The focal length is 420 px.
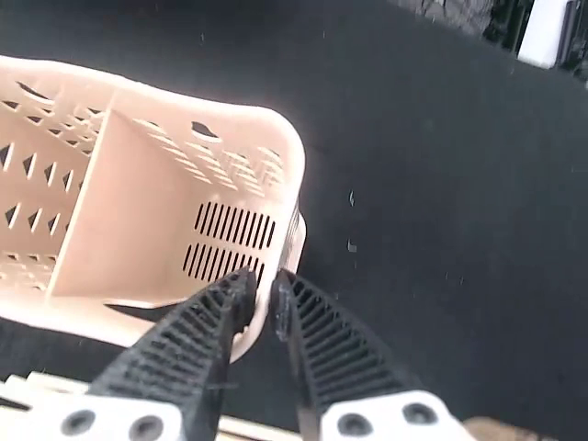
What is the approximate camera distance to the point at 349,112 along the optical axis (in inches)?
12.08

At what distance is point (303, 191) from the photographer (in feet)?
0.971

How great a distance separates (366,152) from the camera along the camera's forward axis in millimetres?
304

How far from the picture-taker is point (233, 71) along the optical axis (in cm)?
30.4

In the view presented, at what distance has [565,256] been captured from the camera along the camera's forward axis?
30.4 centimetres

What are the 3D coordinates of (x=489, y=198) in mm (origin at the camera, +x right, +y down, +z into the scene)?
(146, -12, 306)

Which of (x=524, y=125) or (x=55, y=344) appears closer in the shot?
(x=55, y=344)

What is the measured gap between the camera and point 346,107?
1.008 ft

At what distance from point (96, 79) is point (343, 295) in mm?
201

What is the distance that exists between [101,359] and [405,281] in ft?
0.683

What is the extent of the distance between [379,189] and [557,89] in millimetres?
163

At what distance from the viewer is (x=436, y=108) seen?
31.3cm

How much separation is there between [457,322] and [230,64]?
0.244 meters

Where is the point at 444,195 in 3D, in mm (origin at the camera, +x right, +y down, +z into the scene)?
(113, -14, 304)

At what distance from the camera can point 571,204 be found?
1.018ft
